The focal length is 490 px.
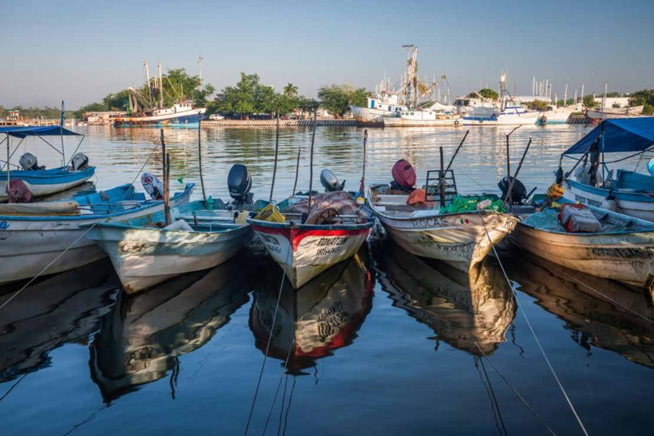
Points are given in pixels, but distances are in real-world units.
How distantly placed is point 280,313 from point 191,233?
279cm

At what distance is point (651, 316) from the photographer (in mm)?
8914

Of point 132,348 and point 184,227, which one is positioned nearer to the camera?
point 132,348

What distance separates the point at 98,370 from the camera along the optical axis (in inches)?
296

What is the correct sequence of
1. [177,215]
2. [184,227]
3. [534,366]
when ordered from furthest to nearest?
[177,215], [184,227], [534,366]

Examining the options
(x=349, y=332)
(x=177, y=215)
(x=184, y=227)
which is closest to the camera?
(x=349, y=332)

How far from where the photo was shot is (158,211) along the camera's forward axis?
14070 millimetres

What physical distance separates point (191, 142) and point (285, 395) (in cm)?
5480

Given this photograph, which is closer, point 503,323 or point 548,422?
point 548,422

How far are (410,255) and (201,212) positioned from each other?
6180mm

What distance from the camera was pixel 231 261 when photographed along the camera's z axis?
13.1 meters

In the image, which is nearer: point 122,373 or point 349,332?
point 122,373

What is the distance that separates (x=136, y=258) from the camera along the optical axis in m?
10.2

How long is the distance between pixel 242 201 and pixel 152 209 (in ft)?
8.94

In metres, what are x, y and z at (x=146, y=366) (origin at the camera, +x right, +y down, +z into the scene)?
(-2.79, 2.30, 7.63)

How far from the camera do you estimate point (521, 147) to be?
4722 centimetres

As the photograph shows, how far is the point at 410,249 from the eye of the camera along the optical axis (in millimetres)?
13000

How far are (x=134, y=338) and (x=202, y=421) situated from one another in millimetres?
3044

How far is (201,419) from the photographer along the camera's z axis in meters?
6.24

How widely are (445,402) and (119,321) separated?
6.19 metres

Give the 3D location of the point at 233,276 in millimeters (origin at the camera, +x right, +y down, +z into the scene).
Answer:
(-2292, 1425, 12102)

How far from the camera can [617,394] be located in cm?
655

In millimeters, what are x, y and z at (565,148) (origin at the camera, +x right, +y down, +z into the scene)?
(21747, -6301, 44875)
